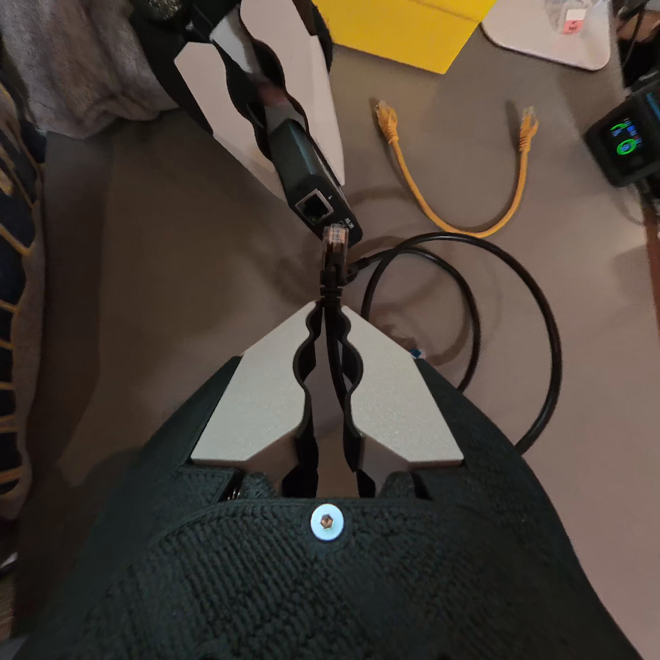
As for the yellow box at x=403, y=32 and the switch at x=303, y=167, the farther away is the yellow box.
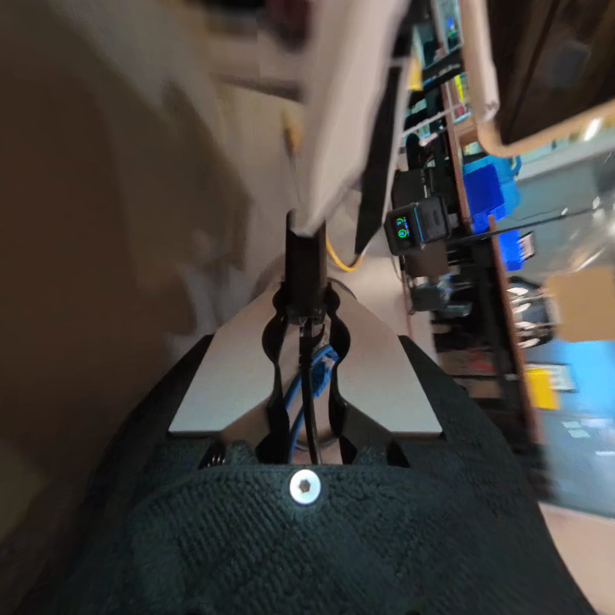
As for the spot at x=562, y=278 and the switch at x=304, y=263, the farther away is the spot at x=562, y=278.
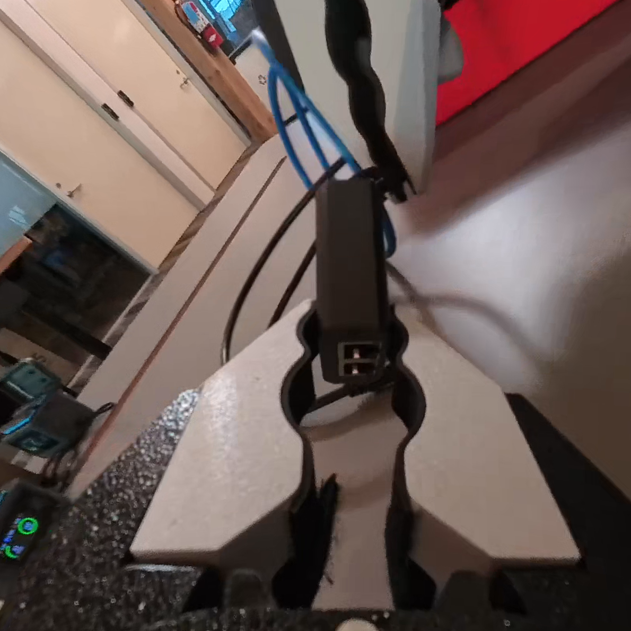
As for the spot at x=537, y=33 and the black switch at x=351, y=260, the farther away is the spot at x=537, y=33.
